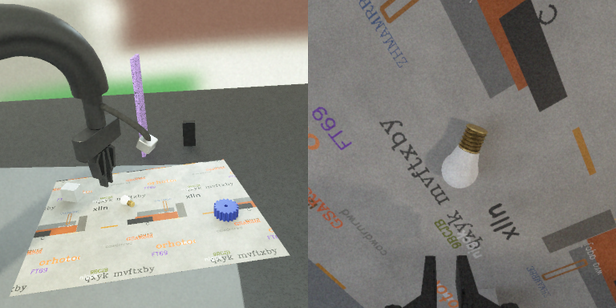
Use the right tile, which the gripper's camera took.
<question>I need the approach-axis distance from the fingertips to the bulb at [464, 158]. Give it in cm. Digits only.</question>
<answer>1.8</answer>
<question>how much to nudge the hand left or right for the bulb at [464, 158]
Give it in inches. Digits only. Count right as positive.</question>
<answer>0.4</answer>
